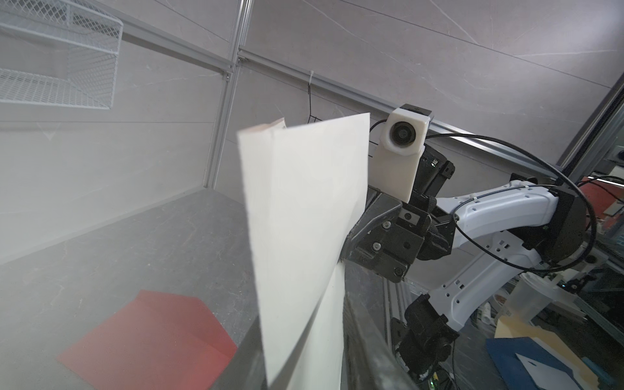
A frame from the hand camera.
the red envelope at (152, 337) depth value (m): 0.358
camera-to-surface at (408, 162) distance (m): 0.201
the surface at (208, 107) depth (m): 0.736
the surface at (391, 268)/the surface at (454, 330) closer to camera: surface at (391, 268)
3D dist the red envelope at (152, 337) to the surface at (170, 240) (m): 0.232
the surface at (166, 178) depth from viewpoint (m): 0.680
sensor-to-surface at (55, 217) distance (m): 0.447
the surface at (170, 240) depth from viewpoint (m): 0.545
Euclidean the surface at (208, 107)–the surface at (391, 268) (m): 0.749
